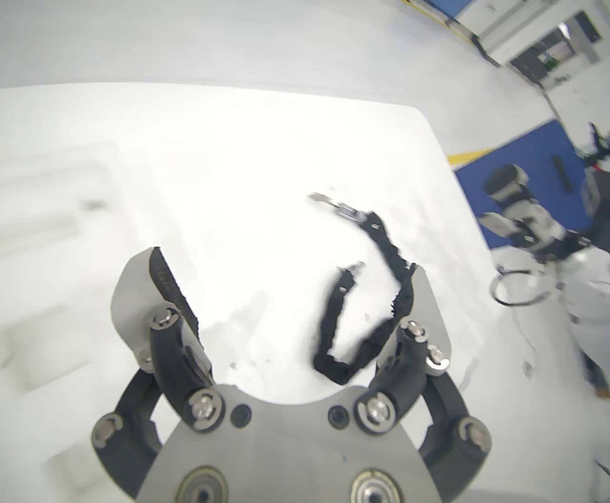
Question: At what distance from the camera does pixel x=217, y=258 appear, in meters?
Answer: 0.252m

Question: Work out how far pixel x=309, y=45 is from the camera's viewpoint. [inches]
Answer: 57.8in

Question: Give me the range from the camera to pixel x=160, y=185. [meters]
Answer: 0.239m

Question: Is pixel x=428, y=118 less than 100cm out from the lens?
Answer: Nope

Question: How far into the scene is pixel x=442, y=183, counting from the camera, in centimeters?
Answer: 56.6cm

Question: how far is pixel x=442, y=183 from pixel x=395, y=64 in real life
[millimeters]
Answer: 2260mm

